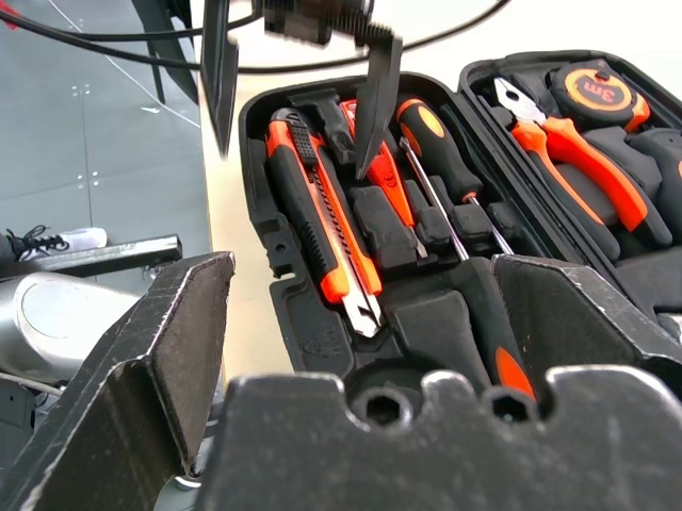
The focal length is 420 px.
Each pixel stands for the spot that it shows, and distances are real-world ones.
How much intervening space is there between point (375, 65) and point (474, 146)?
0.078 meters

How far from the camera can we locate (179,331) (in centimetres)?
6.7

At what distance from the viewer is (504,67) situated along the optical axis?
11.70 inches

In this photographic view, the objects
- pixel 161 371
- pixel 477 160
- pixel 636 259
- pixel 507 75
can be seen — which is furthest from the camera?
pixel 507 75

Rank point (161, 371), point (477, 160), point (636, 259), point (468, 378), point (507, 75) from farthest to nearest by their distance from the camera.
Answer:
point (507, 75), point (477, 160), point (636, 259), point (468, 378), point (161, 371)

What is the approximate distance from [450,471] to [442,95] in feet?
0.894

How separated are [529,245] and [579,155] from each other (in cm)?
7.7

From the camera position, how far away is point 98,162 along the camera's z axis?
4.110 ft

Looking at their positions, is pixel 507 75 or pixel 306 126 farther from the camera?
pixel 507 75

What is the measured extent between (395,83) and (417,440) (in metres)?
0.203

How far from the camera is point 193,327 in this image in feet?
0.242

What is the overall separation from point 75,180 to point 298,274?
1277mm

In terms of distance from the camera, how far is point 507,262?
0.321ft

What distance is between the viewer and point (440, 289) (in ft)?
0.681

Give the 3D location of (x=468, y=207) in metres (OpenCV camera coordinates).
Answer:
(0.069, -0.023, 0.225)

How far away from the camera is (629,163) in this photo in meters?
0.246

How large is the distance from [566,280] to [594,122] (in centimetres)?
24.7

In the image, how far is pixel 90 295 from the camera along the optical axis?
1.181 ft

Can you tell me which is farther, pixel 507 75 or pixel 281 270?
pixel 507 75

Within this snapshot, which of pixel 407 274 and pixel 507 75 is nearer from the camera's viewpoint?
pixel 407 274

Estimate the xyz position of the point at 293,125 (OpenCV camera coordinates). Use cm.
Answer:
(-2.6, -7.3, 24.7)

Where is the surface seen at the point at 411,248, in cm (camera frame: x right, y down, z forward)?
(3.7, -0.1, 21.1)

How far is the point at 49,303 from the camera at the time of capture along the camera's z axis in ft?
1.079
